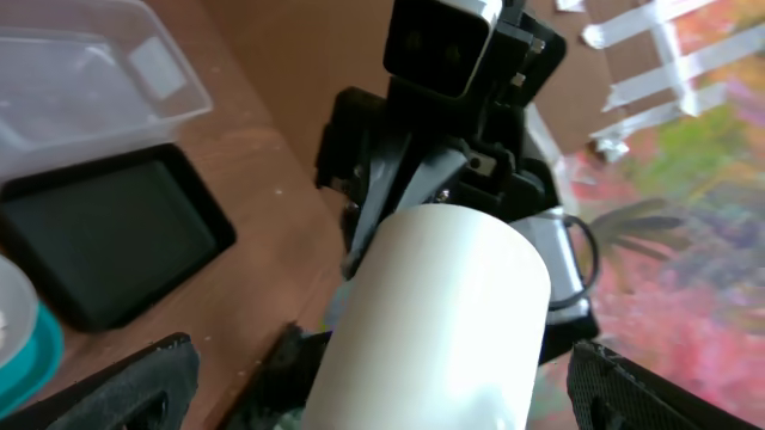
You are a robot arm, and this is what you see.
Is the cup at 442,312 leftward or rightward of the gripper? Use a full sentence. In the photo, the cup at 442,312 is found to the right of the gripper.
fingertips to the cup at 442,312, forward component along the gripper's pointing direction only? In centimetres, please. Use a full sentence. Moving straight along its axis, the tool tip reaches the level of the cup at 442,312 after 1.6 cm.
